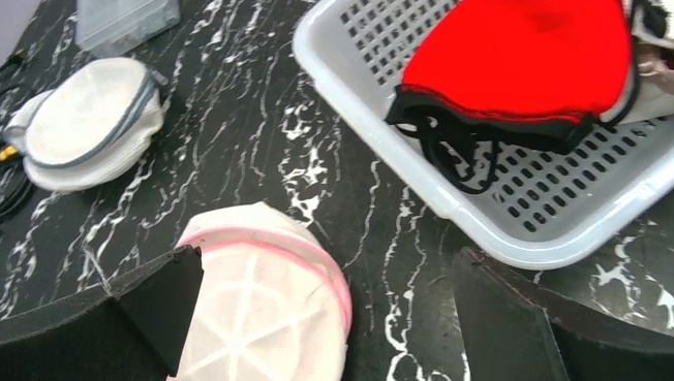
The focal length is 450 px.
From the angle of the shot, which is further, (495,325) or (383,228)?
(383,228)

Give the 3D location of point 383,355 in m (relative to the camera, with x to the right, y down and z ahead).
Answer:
(0.034, 0.122, 0.327)

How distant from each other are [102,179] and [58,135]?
77 millimetres

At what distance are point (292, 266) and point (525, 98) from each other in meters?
0.199

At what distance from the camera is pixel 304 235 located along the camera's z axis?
1.121 feet

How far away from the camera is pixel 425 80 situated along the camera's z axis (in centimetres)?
26.6

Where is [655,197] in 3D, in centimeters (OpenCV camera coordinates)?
(15.2, 0.3, 20.8)

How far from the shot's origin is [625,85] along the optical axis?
0.746ft

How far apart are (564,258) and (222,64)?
0.439m

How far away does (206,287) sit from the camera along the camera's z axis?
0.337m

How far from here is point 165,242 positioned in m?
0.449

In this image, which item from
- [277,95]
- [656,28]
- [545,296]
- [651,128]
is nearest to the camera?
[545,296]

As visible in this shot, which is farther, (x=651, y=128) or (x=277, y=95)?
(x=277, y=95)

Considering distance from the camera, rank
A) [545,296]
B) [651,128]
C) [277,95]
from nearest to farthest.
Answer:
[545,296] < [651,128] < [277,95]

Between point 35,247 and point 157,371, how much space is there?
507mm

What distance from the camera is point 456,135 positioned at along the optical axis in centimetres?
27.6

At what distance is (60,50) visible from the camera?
2.234 ft

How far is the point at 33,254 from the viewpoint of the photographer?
0.516 metres

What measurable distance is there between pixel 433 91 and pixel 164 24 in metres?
0.465

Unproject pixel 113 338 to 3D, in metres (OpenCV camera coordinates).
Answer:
(-0.046, 0.031, 0.092)

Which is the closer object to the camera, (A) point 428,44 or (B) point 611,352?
(B) point 611,352

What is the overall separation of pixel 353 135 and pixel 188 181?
0.600ft

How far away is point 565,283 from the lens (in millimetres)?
302
